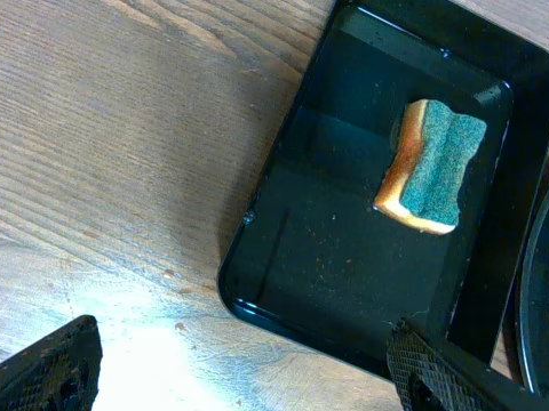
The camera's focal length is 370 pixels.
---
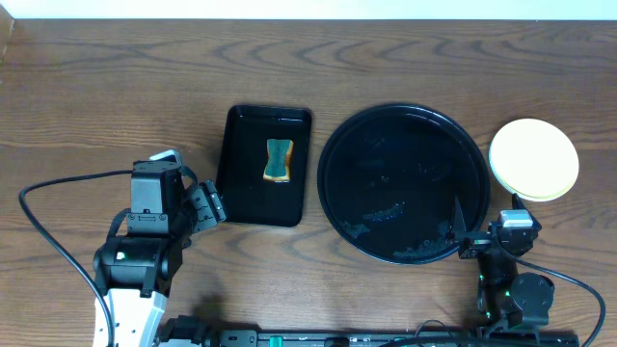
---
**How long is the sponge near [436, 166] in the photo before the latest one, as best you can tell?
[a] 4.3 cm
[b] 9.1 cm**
[b]

